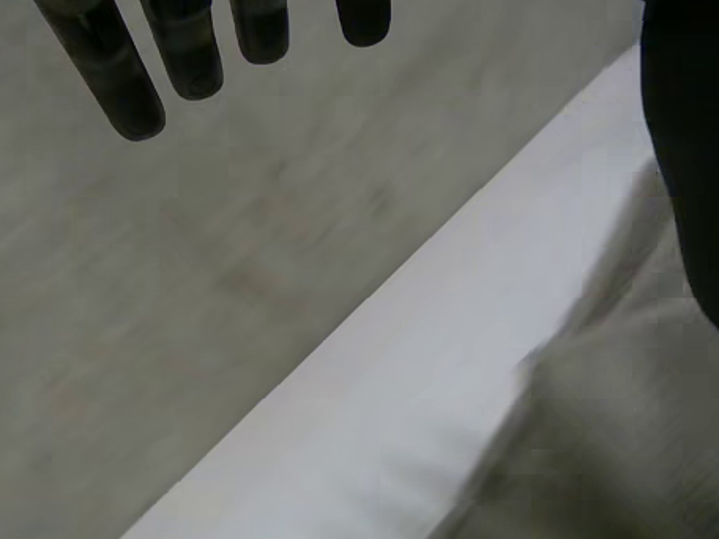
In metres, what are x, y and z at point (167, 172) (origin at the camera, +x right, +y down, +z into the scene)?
(-0.182, -0.092, 0.596)

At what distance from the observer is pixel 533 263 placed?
0.425 m

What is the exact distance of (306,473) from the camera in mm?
407

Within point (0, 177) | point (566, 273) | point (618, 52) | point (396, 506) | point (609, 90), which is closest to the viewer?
point (396, 506)

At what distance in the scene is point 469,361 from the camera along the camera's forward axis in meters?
0.377

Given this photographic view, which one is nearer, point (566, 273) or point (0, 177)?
point (566, 273)

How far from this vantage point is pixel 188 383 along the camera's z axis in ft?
1.948

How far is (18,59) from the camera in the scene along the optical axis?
21.77 inches

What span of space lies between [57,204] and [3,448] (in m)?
0.217

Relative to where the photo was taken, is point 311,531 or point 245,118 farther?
point 245,118

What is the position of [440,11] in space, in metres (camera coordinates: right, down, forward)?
(0.094, -0.297, 0.711)

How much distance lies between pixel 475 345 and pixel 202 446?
1.084 feet

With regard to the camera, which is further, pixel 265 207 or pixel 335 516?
pixel 265 207

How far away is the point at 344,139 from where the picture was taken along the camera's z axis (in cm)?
66.2

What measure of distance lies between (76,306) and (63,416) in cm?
9.8

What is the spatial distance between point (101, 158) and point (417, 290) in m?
0.313

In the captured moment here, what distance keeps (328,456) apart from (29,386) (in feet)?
0.996

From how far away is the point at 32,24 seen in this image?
1.831 feet

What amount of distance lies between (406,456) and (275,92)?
1.402 ft

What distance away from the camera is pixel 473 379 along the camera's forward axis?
0.354m

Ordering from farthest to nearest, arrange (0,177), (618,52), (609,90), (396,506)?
(618,52), (609,90), (0,177), (396,506)

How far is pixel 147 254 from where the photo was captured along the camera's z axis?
0.586 meters

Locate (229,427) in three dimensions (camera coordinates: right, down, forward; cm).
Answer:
(-12.7, 15.5, 60.7)
